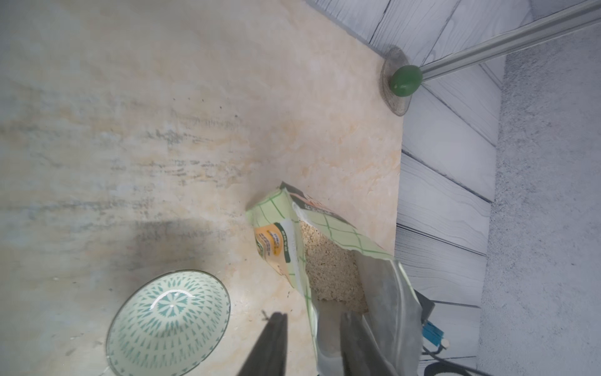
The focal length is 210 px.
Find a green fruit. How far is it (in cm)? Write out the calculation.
Pixel: (405, 81)
Endpoints: (396, 70), (416, 90)
Span in pixels = √((416 − 396)² + (90 − 70)²) = 28 px
Real span ≈ 6.8 cm
Distance = focal length × real span / span in pixels = 210 × 6.8 / 28 = 51.0 cm
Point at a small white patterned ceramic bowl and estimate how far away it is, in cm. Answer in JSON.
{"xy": [170, 323], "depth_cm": 26.5}
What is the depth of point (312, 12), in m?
0.382
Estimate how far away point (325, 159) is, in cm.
42.9
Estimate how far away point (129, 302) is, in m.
0.204
